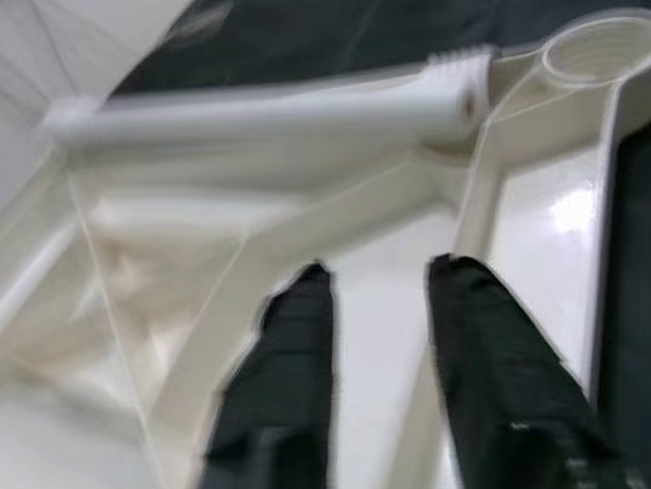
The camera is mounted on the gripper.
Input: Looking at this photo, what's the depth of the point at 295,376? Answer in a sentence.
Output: The range from the camera to the point at 295,376 is 68 millimetres.
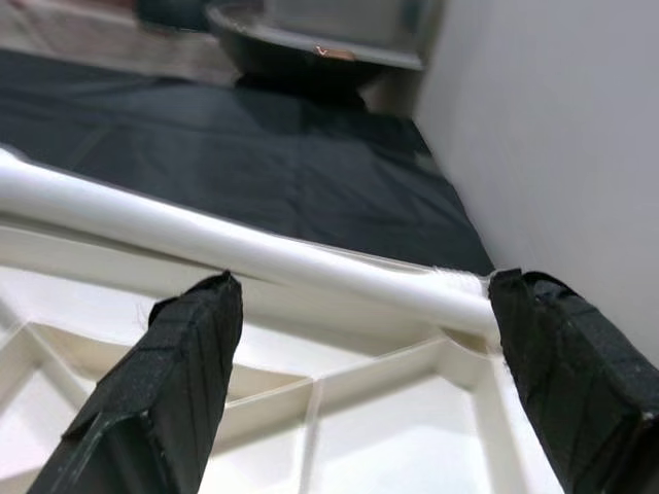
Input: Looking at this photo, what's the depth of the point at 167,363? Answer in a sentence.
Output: The range from the camera to the point at 167,363 is 66 millimetres.
